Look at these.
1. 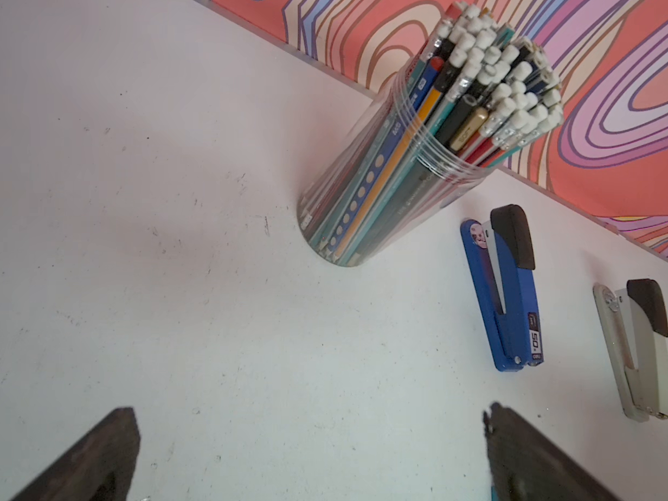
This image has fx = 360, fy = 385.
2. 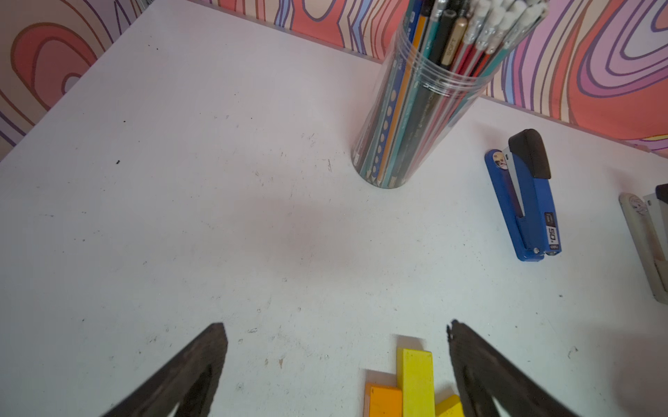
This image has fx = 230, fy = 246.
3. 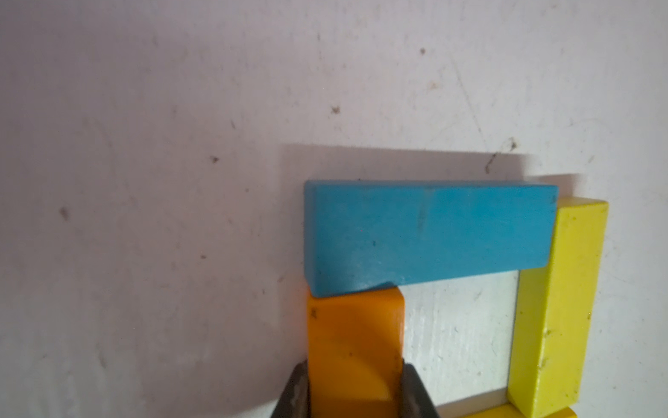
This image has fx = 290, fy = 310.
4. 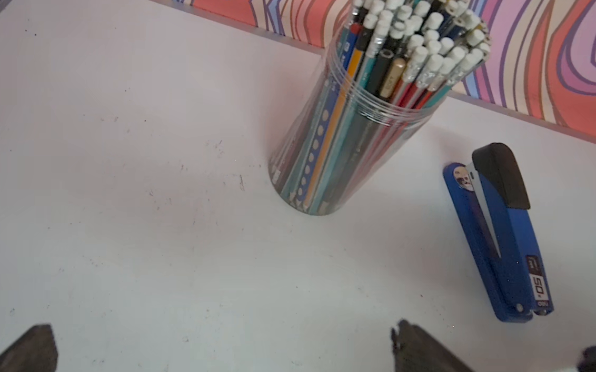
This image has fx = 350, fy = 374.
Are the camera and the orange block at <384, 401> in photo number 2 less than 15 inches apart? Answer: Yes
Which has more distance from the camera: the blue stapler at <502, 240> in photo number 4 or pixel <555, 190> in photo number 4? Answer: Pixel <555, 190> in photo number 4
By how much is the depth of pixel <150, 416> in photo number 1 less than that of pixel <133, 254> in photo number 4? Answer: 2.2 inches
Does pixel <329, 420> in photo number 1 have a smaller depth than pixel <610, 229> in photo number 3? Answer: No
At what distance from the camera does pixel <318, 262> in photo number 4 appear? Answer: 12.9 inches
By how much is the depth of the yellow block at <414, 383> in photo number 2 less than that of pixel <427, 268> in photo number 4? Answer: 6.6 inches
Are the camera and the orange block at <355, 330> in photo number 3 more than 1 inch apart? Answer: Yes
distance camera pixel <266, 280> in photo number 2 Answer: 8.7 inches
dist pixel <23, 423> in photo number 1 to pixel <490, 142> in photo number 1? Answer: 10.9 inches
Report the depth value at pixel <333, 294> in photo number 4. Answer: 12.6 inches
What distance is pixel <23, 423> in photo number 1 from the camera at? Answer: 7.2 inches
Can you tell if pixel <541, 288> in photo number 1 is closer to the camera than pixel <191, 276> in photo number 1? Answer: No
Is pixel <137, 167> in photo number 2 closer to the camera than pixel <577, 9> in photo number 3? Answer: No
